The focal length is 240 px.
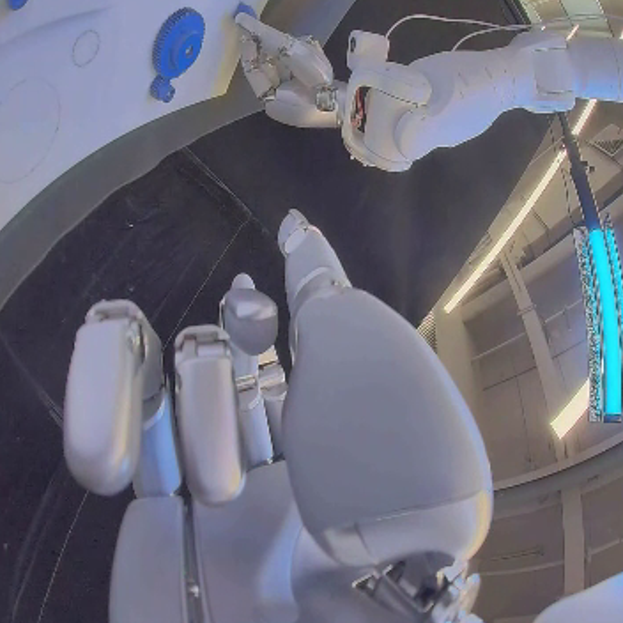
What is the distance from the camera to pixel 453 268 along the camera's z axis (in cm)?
123.7

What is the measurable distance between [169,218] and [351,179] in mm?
760

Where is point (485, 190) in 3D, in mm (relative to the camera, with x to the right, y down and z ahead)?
(920, -519, 1005)

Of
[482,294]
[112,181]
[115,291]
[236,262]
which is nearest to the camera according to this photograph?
[112,181]

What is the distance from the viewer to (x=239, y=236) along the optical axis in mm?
946

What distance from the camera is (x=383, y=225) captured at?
111.0cm

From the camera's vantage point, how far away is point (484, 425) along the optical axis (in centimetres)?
217.6

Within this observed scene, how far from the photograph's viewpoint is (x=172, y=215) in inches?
30.13

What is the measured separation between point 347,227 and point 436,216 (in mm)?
468

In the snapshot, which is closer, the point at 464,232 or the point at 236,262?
the point at 236,262

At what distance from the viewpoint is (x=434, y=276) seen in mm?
1269

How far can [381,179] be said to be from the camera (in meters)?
0.998

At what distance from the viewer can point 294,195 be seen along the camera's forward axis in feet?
3.344

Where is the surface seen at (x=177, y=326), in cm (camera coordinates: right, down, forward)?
(-44.3, 3.9, 72.1)

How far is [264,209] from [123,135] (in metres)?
0.881

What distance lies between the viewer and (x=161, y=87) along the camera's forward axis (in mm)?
174

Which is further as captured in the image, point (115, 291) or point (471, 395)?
point (471, 395)

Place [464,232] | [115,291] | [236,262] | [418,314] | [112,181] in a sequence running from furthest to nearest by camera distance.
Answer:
[418,314]
[464,232]
[236,262]
[115,291]
[112,181]

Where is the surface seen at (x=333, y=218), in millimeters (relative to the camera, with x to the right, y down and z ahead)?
(103, -348, 1085)

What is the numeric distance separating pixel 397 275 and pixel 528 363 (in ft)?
7.192

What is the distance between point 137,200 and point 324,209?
776 mm

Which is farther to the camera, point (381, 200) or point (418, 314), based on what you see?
point (418, 314)

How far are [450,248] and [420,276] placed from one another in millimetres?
216
